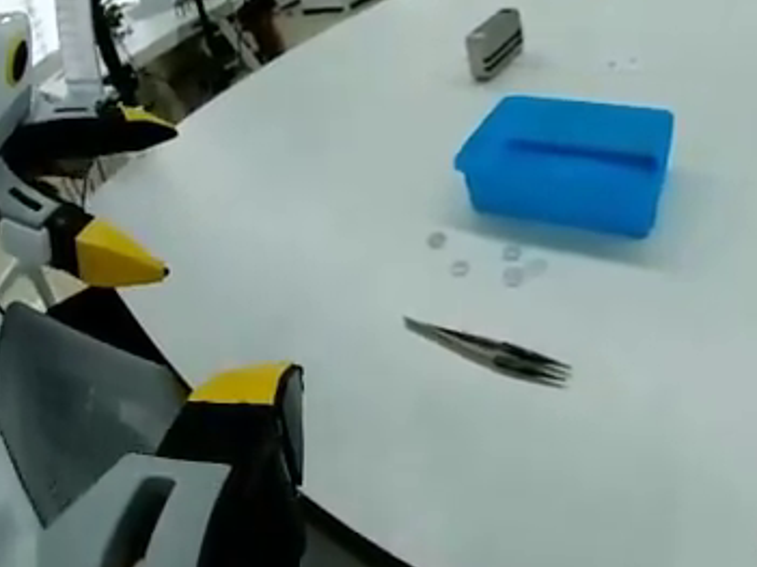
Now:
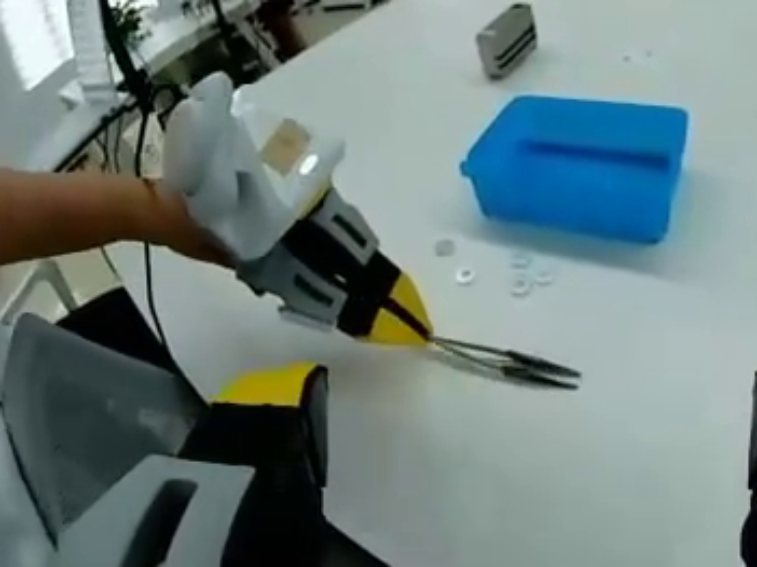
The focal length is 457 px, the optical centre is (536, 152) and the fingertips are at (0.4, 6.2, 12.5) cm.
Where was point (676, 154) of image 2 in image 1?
[662, 154]
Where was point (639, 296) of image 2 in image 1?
[628, 288]
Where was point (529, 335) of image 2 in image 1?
[519, 326]
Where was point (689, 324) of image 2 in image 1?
[677, 315]
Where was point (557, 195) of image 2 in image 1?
[549, 189]
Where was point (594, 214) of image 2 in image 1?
[583, 210]
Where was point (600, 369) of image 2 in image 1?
[591, 360]
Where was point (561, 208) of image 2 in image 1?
[552, 202]
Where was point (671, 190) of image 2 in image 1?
[658, 188]
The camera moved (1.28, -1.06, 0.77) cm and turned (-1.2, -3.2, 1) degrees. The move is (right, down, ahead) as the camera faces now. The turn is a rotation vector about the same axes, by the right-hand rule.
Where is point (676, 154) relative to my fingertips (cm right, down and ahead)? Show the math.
Match in image 1: (662, 154)
Lens distortion: small
With the camera's turn undone = (662, 154) rotated by (1.2, 3.2, -1) degrees = (690, 142)
Shift in x = 690 - 676 = 14 px
Pixels from centre = 690 - 536 = 154 px
Depth = (focal length * move right - pixels from centre * move ahead) / shift = (457 * 1.28 - 154 * 0.77) / 14 = (584.96 - 118.58) / 14 = 466.38 / 14 = 33.3 cm
Right of the camera ~ 10.5 cm
Down from the camera ~ 0.1 cm
From the fingertips = (right, down, depth) - fingertips = (10.5, 0.1, 33.3) - (0.4, 6.2, 12.5) = (10.1, -6.1, 20.8) cm
Between the fingers? no
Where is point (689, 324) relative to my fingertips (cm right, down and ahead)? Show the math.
Match in image 1: (677, 315)
Lens distortion: too large to triangulate
Estimated depth ~ 26.9 cm
Right of the camera ~ 9.9 cm
Down from the camera ~ 11.1 cm
From the fingertips = (right, down, depth) - fingertips = (9.9, 11.1, 26.9) - (0.4, 6.2, 12.5) = (9.5, 4.9, 14.4) cm
Between the fingers? no
